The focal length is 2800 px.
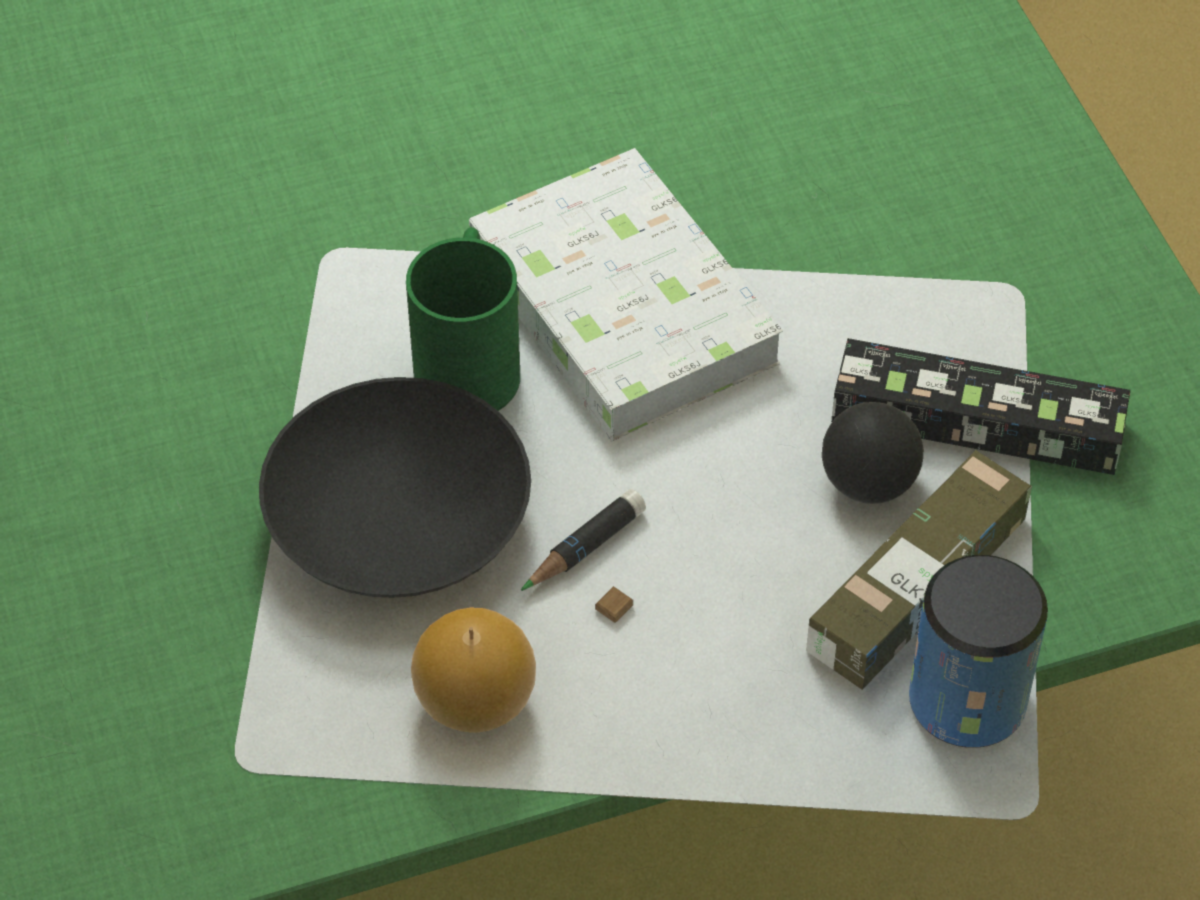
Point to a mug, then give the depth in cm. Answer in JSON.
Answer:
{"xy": [469, 342], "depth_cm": 183.3}

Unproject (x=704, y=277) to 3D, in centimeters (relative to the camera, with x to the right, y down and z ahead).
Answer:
(7.2, -11.9, 192.7)

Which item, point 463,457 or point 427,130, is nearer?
point 463,457

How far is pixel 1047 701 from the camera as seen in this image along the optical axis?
2.568 meters

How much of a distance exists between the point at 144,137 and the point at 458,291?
313 millimetres

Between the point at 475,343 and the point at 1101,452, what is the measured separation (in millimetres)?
419

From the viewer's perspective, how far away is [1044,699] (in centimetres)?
256.9

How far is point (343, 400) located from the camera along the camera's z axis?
1862mm

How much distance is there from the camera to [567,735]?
1744mm

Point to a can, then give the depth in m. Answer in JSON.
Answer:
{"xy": [977, 650], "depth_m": 1.653}

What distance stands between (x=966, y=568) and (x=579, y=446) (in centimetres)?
31.4

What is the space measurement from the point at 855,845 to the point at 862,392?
0.724 meters

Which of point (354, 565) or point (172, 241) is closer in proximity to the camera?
point (354, 565)

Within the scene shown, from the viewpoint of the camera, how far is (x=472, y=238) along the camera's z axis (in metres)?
1.859

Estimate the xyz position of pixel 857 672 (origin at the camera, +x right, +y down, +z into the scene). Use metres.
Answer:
(0.161, 0.139, 1.753)

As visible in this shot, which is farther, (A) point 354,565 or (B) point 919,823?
(B) point 919,823

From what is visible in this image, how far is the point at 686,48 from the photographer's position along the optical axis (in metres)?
2.115

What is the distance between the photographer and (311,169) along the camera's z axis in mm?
2039

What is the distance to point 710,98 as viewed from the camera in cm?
208.3
